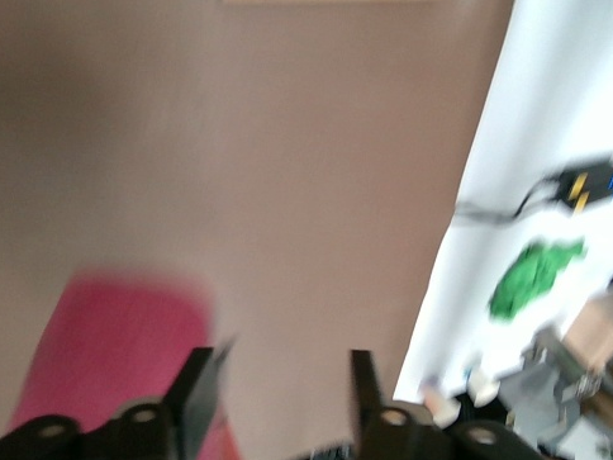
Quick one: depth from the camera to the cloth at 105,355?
26.4 cm
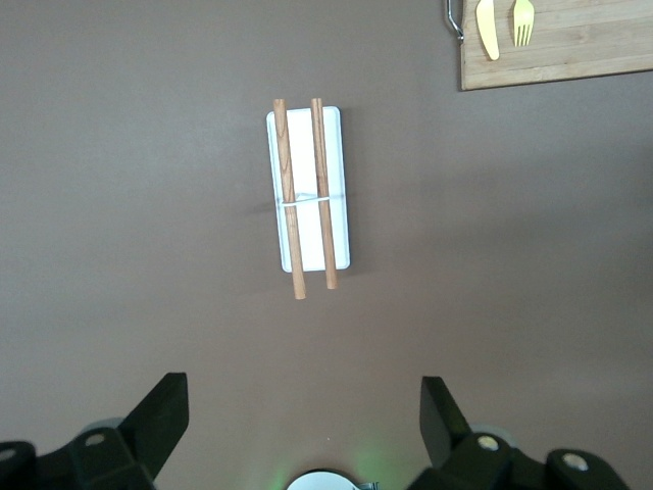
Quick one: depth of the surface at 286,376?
67.5 cm
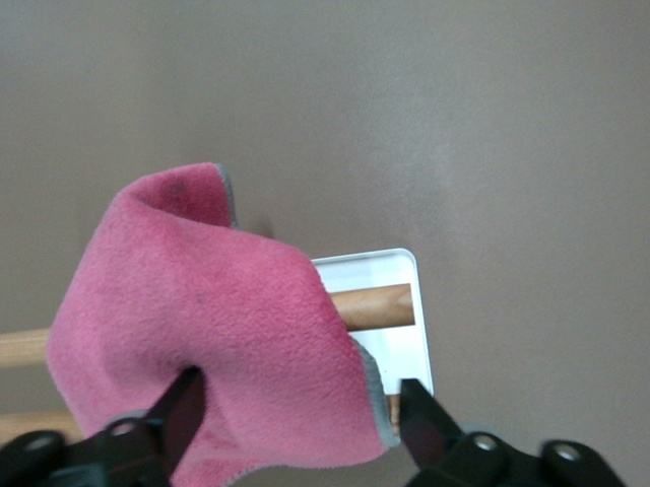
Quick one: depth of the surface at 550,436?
22.8 cm
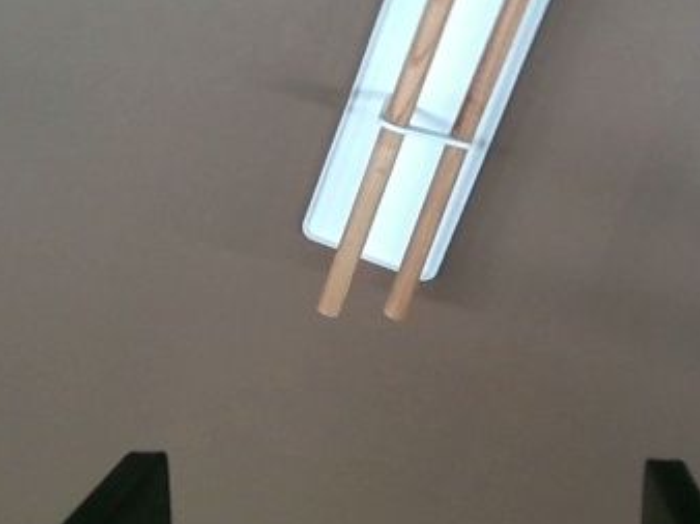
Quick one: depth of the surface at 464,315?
62.1 cm
